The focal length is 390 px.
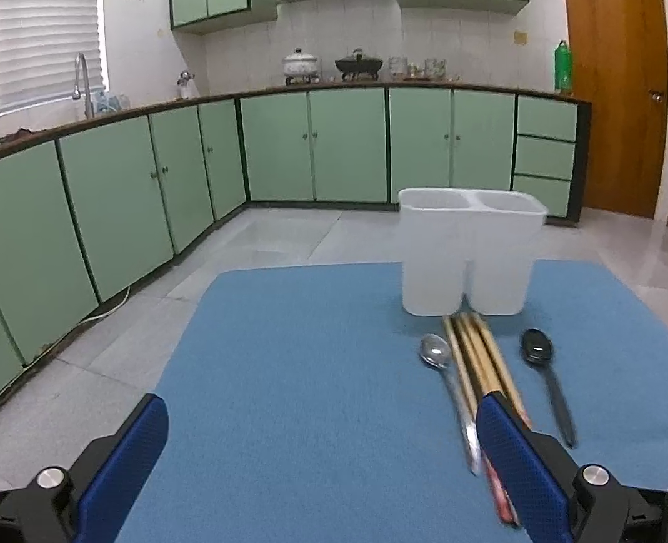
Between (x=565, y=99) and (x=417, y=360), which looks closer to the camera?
(x=417, y=360)

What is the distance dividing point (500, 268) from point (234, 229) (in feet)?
6.451

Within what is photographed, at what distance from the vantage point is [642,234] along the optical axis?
6.315 feet

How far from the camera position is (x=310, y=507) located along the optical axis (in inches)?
8.44

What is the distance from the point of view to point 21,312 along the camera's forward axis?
966 millimetres

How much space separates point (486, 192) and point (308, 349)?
0.833 ft

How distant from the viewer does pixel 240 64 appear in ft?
8.466

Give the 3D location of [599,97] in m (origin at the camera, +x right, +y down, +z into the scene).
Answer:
(1.863, -1.227, 2.006)

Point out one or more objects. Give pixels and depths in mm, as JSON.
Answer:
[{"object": "chopsticks", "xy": [478, 353], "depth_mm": 335}, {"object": "metal spoon", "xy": [438, 353], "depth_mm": 339}]

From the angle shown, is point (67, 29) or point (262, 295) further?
point (67, 29)

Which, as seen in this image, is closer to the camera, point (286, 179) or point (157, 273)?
point (157, 273)

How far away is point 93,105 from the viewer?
1.570 m

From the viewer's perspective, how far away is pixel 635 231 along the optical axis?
77.67 inches

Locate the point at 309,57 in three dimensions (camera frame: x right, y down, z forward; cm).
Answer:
(-14.7, -137.7, 219.9)

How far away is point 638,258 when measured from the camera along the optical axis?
1625 millimetres

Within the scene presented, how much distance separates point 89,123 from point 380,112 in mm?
1510

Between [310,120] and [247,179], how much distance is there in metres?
0.595

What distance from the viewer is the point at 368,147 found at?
7.063ft
